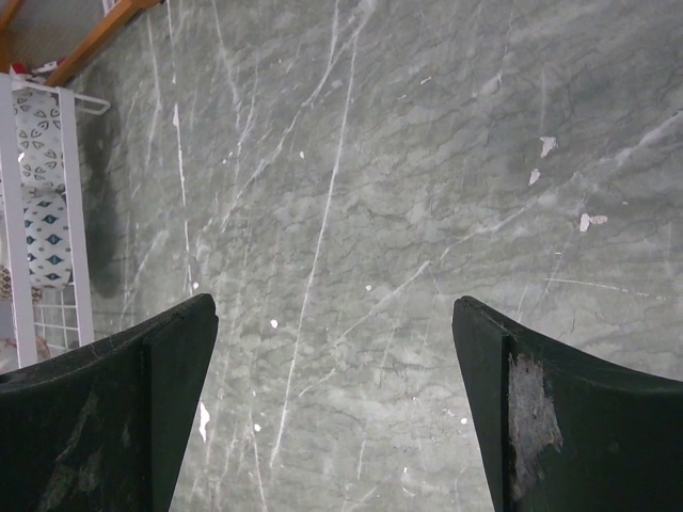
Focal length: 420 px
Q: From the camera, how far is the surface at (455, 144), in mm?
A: 229 mm
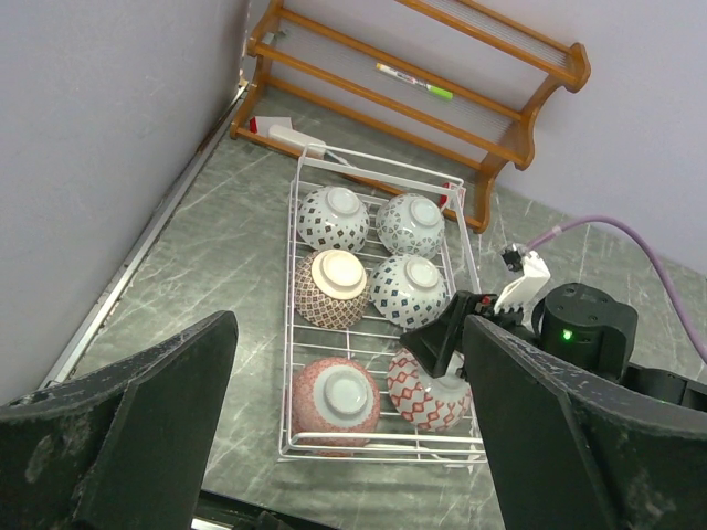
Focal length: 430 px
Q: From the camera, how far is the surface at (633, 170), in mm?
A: 843 mm
